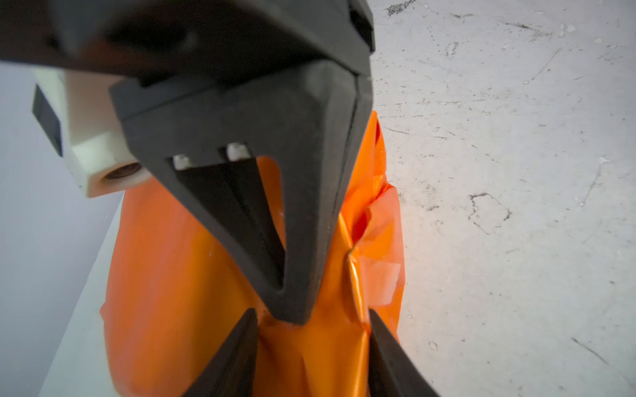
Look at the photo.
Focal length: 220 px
Find the distance between point (567, 242) and point (524, 33). Give it in cm. 15.1
Camera distance of point (522, 155)? Give it in cm. 14.4
How far into the scene is point (567, 242), counting from the camera? Give it in cm. 12.2
nearer the camera? point (524, 33) or point (253, 248) point (253, 248)
Depth check: which is nearer the camera, point (422, 147) or point (91, 236)? point (422, 147)
What is the distance between point (522, 155) and point (77, 152), measured point to point? Give it in cm. 23.3
Tell me the distance between point (253, 248) and point (91, 236). Give it in cm. 37.9
Is distance camera to point (77, 152) smaller than 5.4 centimeters? True or false? False.
